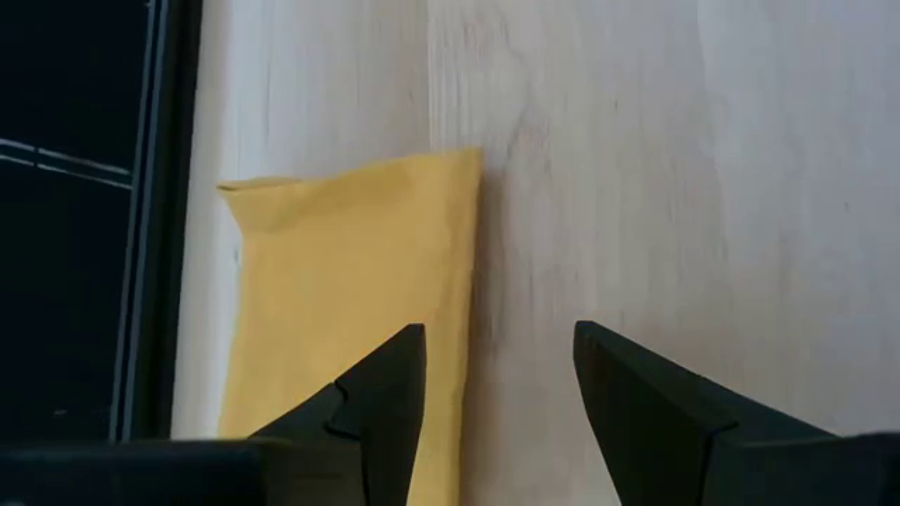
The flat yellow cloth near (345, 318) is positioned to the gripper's left.
